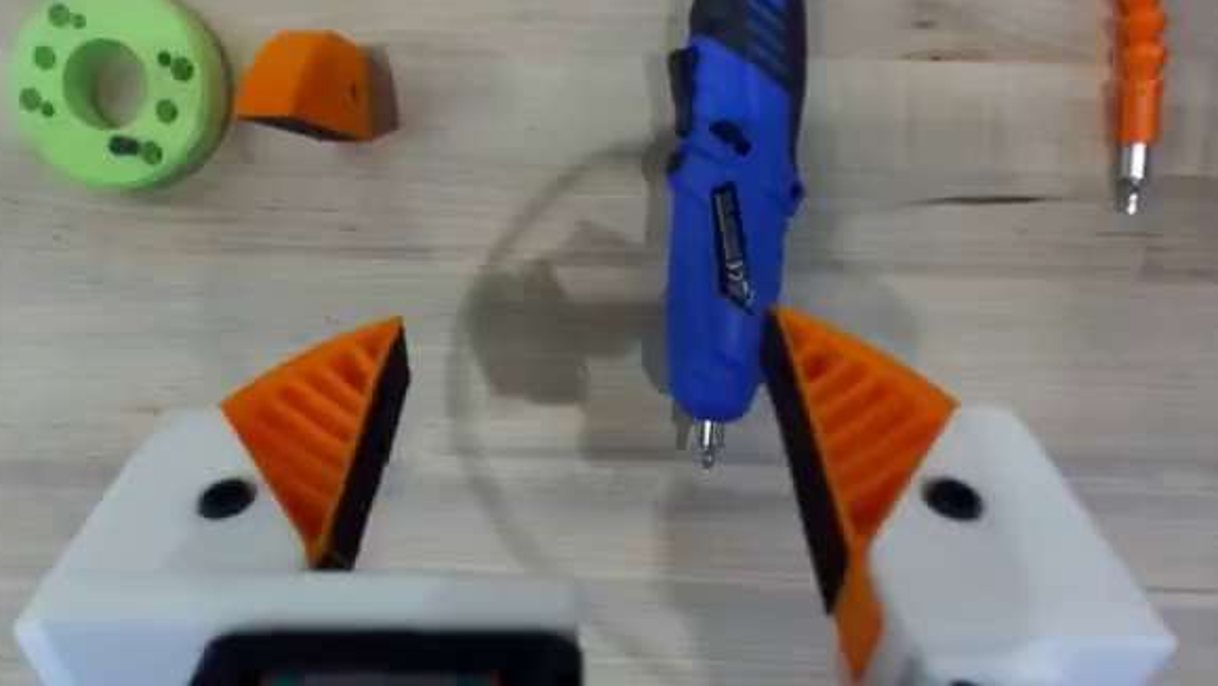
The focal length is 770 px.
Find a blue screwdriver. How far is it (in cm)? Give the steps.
Position in the image: (737, 72)
Edges: (673, 197), (799, 199)
Size in the image = √((799 - 673)² + (199 - 197)²) = 126 px
True size ≈ 5.1 cm
Depth = focal length × true size / size in the image = 770 × 5.1 / 126 = 31.2 cm
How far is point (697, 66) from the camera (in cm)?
30.6
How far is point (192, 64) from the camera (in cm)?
32.9
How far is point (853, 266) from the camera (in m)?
0.34
